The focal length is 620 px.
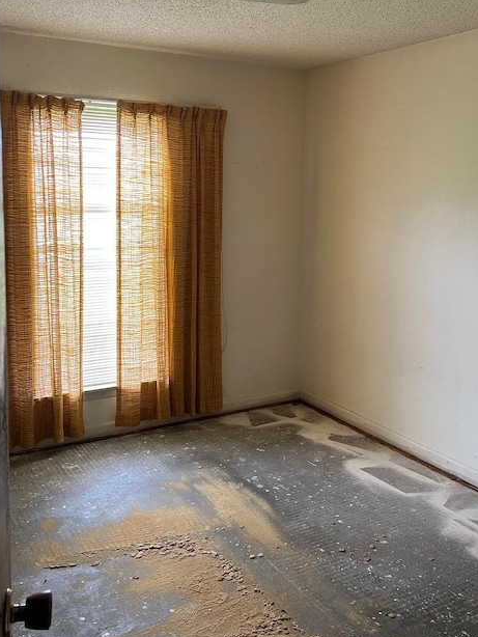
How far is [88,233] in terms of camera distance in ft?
12.0

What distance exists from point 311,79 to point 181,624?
134 inches

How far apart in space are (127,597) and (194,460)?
3.92ft

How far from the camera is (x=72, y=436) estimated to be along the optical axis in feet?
12.3

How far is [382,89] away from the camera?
3.60m

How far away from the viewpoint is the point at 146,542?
9.02 feet

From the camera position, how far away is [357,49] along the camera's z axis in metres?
3.50

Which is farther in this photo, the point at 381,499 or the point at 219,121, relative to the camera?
the point at 219,121

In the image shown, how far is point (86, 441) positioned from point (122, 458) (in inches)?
13.2

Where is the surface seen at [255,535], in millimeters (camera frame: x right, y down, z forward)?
(74, 940, 2792)

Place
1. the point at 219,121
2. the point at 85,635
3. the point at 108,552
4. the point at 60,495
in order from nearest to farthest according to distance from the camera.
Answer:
the point at 85,635 → the point at 108,552 → the point at 60,495 → the point at 219,121

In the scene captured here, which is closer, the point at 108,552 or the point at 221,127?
the point at 108,552

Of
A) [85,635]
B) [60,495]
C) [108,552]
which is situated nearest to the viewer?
[85,635]

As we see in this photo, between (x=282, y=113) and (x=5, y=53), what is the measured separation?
1.79 m

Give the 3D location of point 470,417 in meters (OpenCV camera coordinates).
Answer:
(1.21, 0.51, 3.27)

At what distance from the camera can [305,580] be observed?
2486mm

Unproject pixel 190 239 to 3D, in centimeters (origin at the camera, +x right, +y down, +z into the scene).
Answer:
(-31, -50, 391)

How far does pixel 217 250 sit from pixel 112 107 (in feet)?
3.54

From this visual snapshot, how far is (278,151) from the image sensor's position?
13.8 ft

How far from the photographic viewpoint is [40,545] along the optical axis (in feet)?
8.87

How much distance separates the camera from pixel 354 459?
11.7 ft

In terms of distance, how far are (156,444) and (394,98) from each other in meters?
2.47
